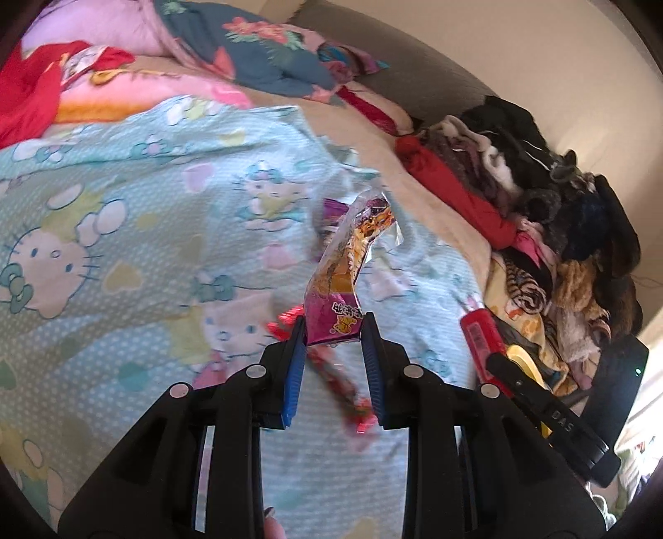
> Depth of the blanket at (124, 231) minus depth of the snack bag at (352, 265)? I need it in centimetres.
2.5
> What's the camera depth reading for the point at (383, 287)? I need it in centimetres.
29.3
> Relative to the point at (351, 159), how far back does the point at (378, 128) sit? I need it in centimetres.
59.4
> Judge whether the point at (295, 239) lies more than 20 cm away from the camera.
Yes.
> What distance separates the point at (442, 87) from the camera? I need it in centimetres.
113.3
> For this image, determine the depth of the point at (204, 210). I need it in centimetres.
21.8
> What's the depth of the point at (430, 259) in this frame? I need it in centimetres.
38.0
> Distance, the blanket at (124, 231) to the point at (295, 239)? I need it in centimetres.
16.8
